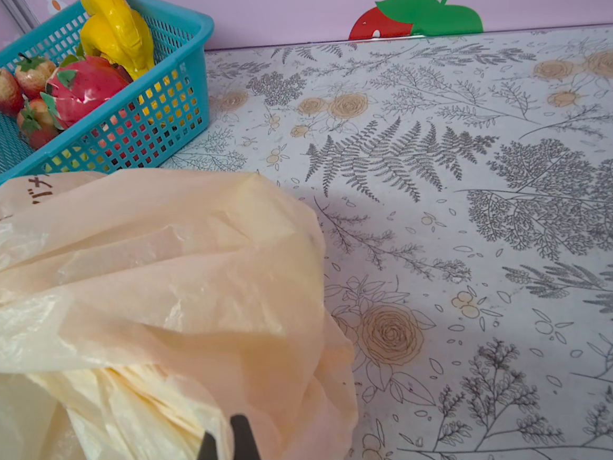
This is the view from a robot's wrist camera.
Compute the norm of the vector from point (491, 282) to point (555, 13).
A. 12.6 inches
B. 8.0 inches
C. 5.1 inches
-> A. 12.6 inches
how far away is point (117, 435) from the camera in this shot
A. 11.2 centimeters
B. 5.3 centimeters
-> A. 11.2 centimeters
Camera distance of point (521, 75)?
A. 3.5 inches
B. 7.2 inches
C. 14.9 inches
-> C. 14.9 inches
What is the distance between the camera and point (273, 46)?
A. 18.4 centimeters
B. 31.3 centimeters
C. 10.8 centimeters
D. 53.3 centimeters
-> D. 53.3 centimeters
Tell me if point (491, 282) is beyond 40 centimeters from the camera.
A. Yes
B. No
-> B. No
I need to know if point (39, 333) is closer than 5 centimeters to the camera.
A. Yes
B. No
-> B. No
